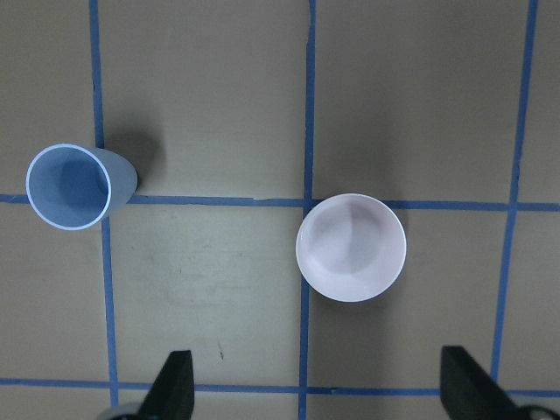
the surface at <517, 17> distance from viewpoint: 44.4 cm
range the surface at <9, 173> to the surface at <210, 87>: 26.0 cm
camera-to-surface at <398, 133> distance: 46.6 cm
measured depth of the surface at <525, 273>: 49.2 cm
